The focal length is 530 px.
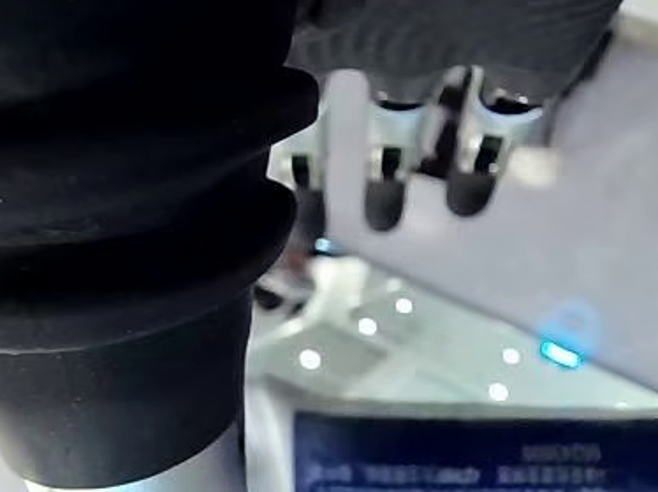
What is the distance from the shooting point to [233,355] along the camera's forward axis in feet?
0.239

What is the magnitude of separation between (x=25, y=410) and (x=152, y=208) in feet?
0.093

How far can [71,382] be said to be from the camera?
0.196 feet

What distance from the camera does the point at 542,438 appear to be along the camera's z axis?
8.2 cm

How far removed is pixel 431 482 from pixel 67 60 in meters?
0.072

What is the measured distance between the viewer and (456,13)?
3.37 inches

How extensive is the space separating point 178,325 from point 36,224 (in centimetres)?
1.9

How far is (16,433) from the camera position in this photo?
63 mm

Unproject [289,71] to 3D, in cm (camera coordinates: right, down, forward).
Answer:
(-0.5, -2.2, 6.9)

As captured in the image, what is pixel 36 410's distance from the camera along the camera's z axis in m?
0.061

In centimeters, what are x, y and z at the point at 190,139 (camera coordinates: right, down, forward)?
(-1.4, -1.1, 5.4)

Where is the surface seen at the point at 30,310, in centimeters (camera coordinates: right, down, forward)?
(-2.9, 0.6, 5.2)

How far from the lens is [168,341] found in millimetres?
63

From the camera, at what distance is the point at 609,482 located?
0.277 feet

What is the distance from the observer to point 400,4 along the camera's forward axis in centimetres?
8.4

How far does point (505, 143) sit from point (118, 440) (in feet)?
0.403
